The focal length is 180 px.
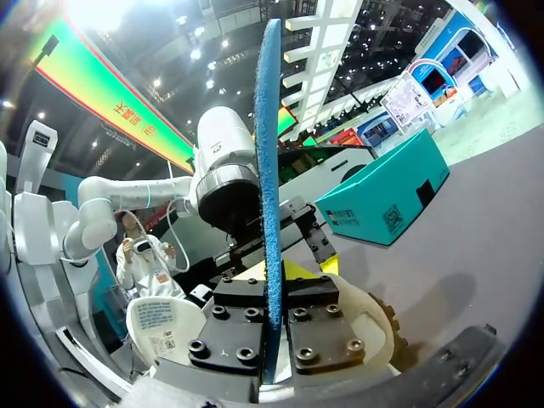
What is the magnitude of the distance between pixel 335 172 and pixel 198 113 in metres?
5.324

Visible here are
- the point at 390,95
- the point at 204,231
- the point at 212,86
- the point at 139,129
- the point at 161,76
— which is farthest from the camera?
the point at 390,95

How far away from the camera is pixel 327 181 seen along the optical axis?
2.649 m

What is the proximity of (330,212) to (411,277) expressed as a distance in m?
0.374

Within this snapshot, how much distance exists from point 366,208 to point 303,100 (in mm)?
8019

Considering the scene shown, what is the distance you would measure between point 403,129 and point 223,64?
6844 millimetres

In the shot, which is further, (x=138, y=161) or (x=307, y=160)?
(x=138, y=161)

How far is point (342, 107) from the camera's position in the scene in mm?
7200

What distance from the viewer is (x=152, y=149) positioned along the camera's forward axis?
5.041 metres

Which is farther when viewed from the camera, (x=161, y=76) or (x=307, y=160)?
(x=161, y=76)

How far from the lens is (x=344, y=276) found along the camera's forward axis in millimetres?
301

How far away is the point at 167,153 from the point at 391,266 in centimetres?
689.7

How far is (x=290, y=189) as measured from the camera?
2642mm

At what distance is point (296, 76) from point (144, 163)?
21.982 feet

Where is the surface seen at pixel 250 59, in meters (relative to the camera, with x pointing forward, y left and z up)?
(4.763, 0.861, 4.614)

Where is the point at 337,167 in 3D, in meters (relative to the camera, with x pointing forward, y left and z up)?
(2.668, -0.948, 0.436)

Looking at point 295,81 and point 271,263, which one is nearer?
point 271,263

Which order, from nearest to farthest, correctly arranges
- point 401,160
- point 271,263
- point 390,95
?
point 271,263 → point 401,160 → point 390,95

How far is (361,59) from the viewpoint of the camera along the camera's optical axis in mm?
5742

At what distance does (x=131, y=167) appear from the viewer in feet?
16.628

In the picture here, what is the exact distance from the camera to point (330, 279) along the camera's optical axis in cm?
8.4

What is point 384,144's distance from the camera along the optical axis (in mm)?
5786

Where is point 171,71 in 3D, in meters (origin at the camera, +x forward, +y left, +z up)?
(3.803, 3.164, 3.755)
